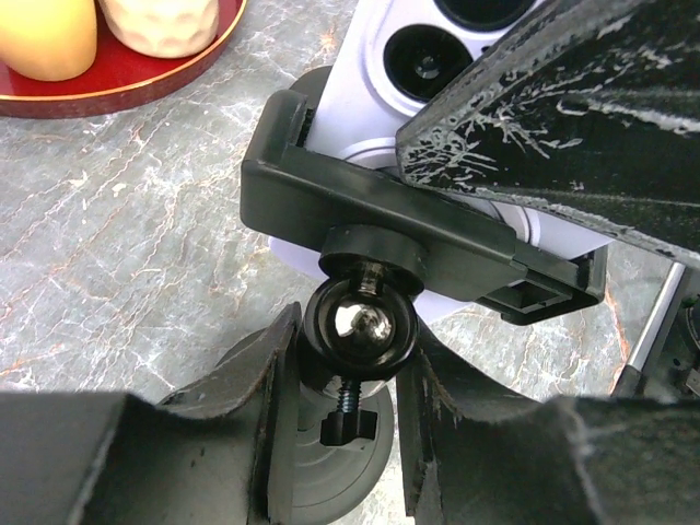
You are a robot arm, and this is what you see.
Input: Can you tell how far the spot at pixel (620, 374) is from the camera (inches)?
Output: ~12.6 in
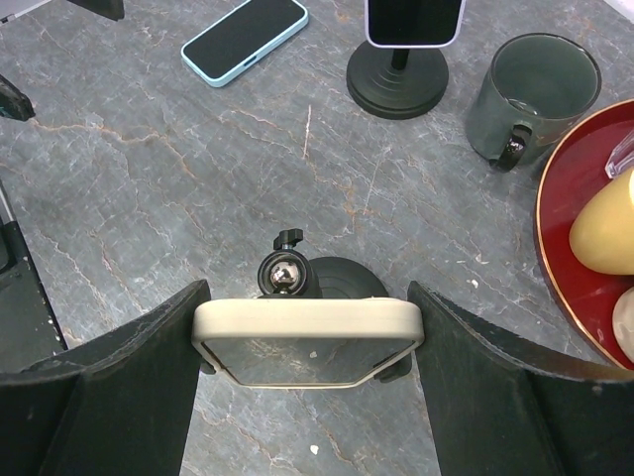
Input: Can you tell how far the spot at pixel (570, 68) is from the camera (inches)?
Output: ~13.3 in
